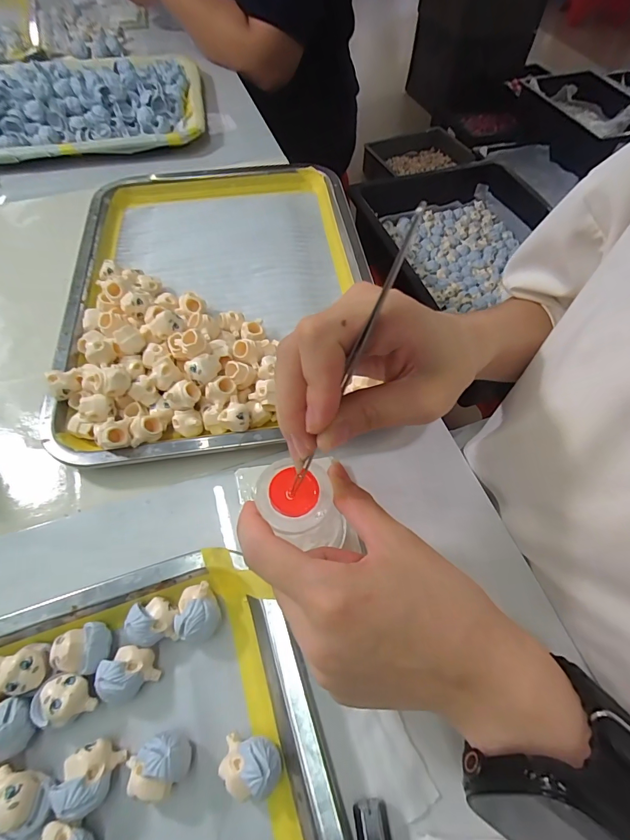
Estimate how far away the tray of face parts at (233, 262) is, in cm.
36.5
